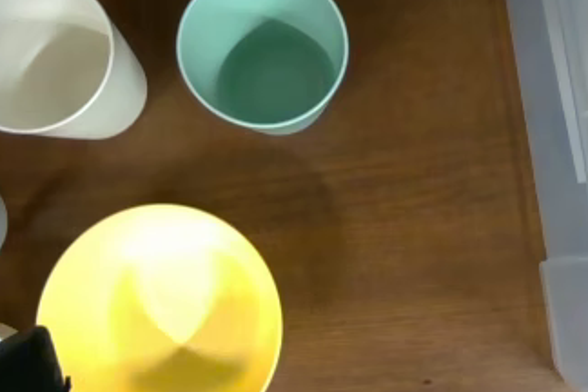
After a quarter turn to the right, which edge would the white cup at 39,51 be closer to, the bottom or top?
top
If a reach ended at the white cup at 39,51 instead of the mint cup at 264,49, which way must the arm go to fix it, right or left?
right
